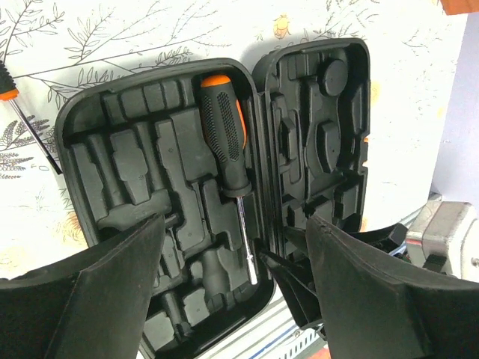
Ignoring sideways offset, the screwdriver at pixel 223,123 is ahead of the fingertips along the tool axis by 0.089 meters.
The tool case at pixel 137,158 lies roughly 0.086 meters from the fingertips.
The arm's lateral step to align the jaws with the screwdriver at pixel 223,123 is 0.009 meters left.
